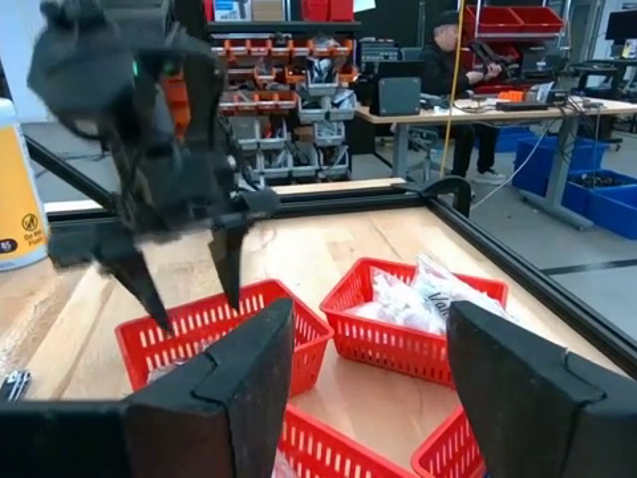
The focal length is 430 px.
farther one between the spot at x=376, y=440 and the spot at x=336, y=106: spot at x=336, y=106
the spot at x=239, y=100 z distance from camera (centimetres): 220
spatial distance the spot at x=336, y=106 to the spot at x=485, y=332 (centimetres): 216
the spot at x=376, y=440 ↔ the spot at x=450, y=323 distance (centimetres): 25
lens-to-spot at x=313, y=223 distance (centimetres): 70
